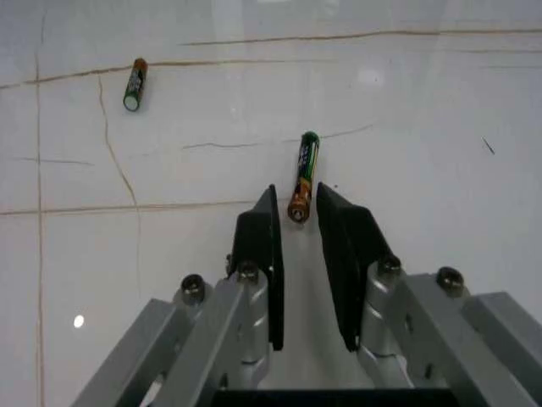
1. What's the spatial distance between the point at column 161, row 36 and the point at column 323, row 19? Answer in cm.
12.4 centimeters
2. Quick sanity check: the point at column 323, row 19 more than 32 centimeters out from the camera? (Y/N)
N
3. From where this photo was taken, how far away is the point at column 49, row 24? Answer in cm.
Its depth is about 22.0 centimeters.
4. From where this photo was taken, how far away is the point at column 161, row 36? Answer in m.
Its depth is about 0.206 meters.
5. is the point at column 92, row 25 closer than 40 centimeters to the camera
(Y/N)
Y
